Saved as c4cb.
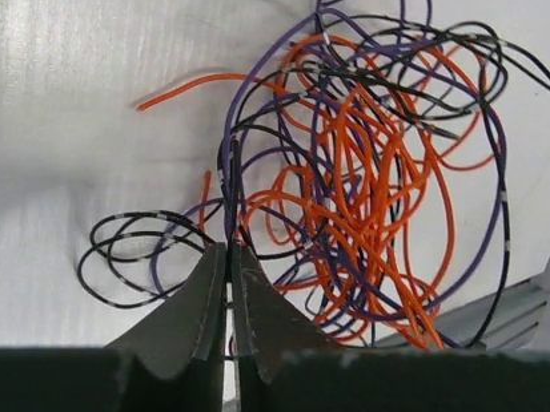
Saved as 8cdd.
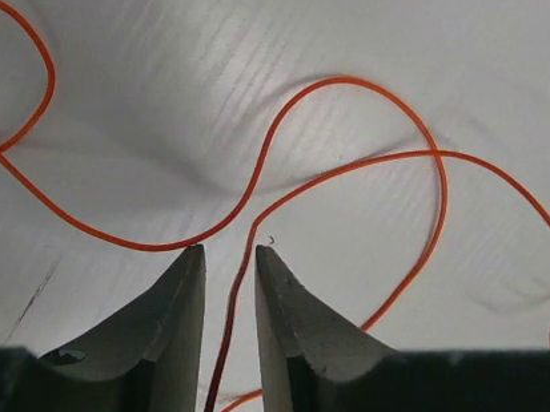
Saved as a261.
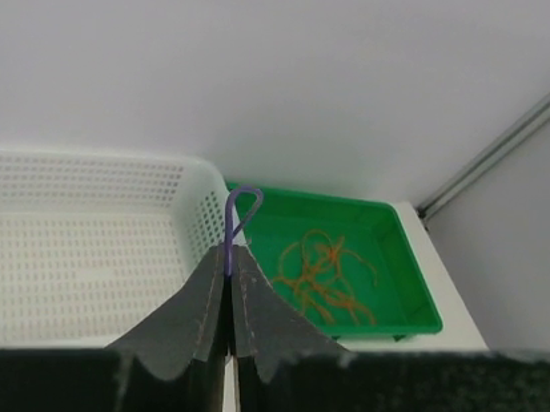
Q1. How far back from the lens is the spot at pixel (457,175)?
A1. 107.1 cm

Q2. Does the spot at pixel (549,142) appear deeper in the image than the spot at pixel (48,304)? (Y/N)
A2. Y

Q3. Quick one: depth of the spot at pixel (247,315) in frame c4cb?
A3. 9.1 cm

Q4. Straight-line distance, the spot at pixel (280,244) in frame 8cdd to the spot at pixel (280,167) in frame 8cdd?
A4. 2.7 cm

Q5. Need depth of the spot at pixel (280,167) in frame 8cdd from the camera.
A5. 16.7 cm

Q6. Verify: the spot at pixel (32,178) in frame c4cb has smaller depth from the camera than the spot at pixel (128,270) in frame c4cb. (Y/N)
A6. Y

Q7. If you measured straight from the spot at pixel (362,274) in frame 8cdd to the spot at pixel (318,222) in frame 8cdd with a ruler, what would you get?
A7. 2.9 cm

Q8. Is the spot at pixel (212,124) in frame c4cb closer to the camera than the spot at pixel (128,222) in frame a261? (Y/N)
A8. Y

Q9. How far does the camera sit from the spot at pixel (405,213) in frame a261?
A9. 108.6 cm

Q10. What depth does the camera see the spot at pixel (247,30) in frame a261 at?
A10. 58.5 cm

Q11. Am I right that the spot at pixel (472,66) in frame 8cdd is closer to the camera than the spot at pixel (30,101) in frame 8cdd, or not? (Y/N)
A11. N

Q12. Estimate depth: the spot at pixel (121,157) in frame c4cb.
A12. 16.5 cm

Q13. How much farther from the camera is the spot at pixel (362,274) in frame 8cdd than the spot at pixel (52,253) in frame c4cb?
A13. 3.5 cm

